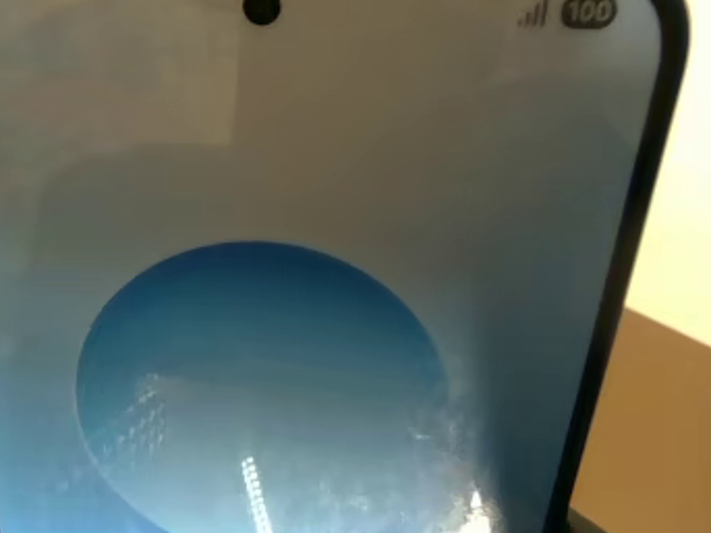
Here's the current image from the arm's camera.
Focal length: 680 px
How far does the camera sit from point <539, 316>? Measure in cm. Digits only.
7.3

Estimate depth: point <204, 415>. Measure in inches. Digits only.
2.9

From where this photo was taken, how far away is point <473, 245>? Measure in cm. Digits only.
7.0

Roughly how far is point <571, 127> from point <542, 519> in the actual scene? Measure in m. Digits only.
0.047

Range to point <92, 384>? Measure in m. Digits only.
0.072

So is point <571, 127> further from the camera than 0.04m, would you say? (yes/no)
Yes

